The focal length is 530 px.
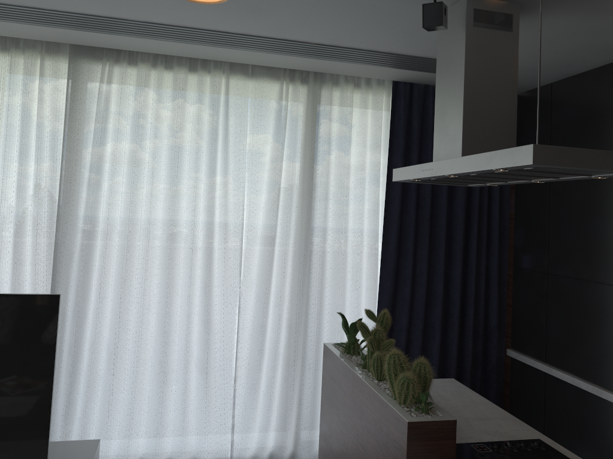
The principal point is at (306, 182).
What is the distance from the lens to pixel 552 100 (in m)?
3.40

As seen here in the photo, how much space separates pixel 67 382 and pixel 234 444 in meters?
1.08

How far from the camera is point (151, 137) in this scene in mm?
3285

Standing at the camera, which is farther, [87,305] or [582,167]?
[87,305]

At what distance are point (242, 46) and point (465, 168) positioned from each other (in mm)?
1598

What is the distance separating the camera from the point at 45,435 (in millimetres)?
1860

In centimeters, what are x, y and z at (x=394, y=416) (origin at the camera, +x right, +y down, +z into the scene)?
(30, 81, 182)

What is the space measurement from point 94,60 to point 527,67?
8.54 ft

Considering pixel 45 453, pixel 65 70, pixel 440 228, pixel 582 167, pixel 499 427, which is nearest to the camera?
pixel 582 167

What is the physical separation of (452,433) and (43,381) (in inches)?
55.9

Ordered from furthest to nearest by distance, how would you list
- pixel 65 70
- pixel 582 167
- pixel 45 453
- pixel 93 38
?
pixel 65 70, pixel 93 38, pixel 45 453, pixel 582 167

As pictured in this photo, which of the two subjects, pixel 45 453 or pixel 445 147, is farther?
pixel 445 147

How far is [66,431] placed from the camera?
3.07 meters

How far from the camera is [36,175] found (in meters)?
3.11

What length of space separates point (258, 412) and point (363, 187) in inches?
62.9

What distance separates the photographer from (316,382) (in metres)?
3.44

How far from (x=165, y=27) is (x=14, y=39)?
1077 mm

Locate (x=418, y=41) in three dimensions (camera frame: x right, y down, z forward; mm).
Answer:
(584, -738, 2766)

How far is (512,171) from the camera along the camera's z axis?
181 cm

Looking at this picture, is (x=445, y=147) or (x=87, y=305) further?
(x=87, y=305)

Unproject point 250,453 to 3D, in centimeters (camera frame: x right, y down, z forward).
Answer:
(-35, 171, 333)

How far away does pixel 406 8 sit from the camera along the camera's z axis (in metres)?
2.34

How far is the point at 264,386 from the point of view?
3.39 metres
